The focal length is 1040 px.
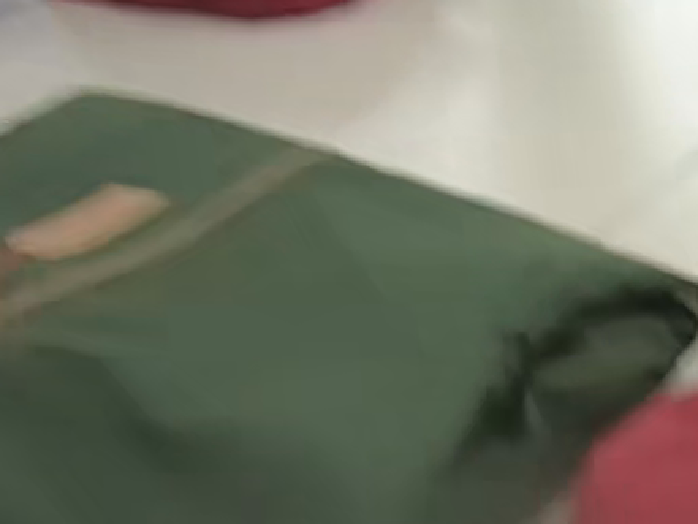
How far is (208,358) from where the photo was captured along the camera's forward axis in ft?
2.22

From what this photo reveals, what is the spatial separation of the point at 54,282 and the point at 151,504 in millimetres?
173

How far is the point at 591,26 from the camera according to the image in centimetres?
154.1

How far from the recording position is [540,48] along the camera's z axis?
156.7 centimetres

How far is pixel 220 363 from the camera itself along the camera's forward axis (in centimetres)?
67.6

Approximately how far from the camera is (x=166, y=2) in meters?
1.52

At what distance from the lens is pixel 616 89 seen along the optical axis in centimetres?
153.2

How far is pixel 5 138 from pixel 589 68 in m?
0.86

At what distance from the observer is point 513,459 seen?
539mm

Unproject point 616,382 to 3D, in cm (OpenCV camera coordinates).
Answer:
(14.7, 6.6, 56.3)

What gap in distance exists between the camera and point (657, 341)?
0.57 m

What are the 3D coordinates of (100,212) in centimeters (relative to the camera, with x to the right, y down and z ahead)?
(-16.1, -3.2, 82.6)

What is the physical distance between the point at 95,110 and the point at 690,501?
0.72 metres

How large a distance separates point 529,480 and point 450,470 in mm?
49

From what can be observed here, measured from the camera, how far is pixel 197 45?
58.94 inches

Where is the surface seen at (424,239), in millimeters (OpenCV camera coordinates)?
(56, -15, 739)
